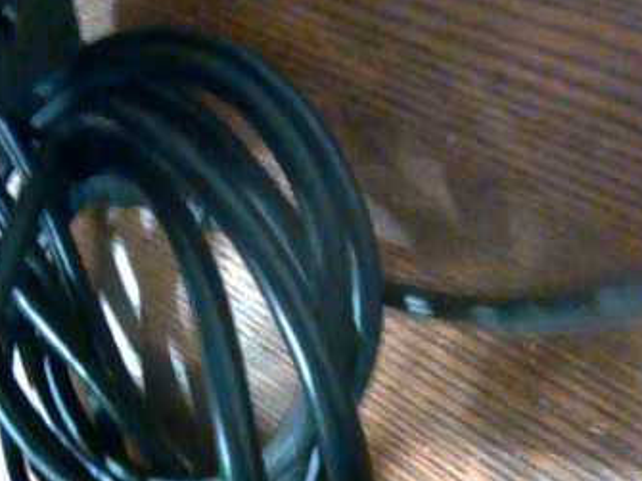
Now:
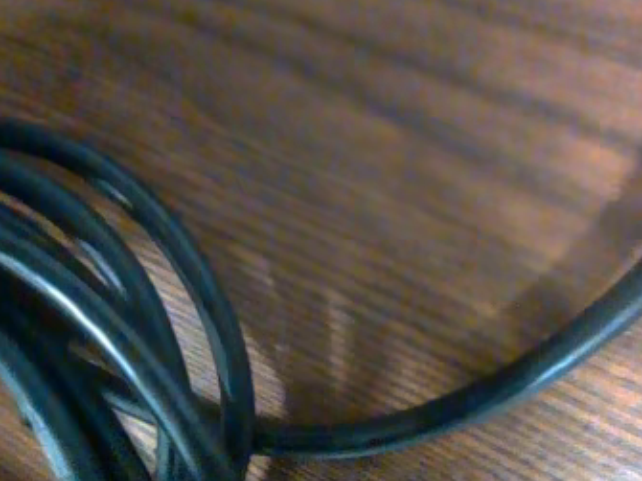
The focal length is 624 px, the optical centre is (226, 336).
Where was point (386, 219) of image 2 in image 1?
out of view
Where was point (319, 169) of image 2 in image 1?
out of view
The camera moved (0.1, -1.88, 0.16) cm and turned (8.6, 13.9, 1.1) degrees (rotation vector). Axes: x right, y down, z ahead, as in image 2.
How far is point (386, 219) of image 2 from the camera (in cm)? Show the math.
Match in image 1: out of view, so can't triangulate
Depth by eye ≈ 10.3 cm
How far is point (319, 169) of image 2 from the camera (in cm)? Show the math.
Match in image 1: out of view, so can't triangulate
Depth by eye ≈ 10.6 cm
